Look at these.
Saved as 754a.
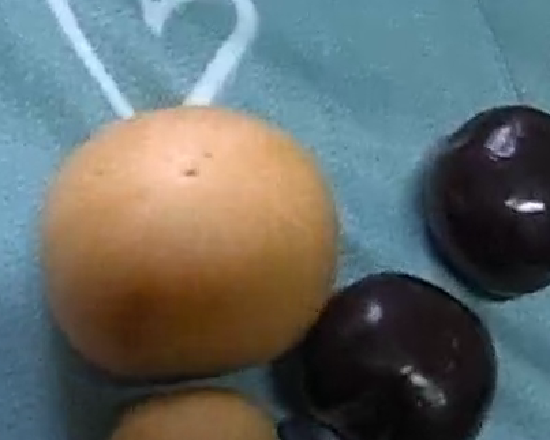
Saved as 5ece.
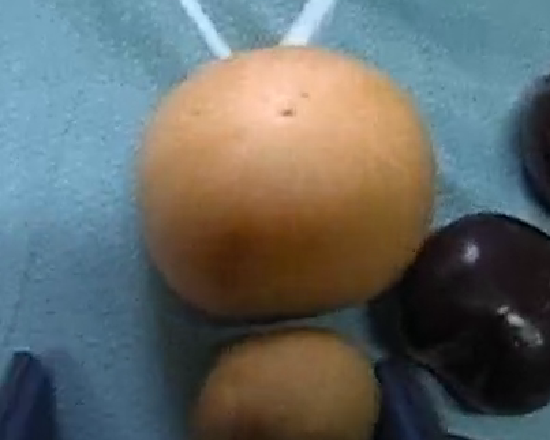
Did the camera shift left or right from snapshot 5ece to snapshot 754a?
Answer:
Right.
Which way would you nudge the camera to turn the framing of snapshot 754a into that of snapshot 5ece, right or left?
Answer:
Left.
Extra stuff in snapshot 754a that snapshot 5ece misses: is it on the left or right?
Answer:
Right.
